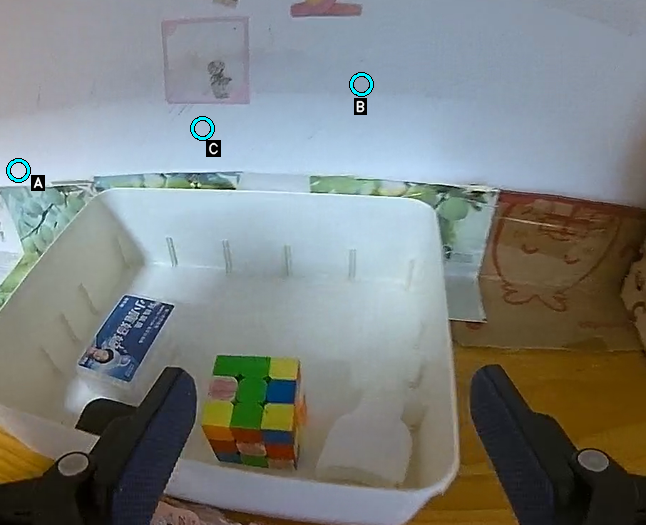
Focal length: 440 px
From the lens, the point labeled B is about 299 mm away.
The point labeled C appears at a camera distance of 335 mm.
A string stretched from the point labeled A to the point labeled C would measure 229 mm.
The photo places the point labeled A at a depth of 377 mm.
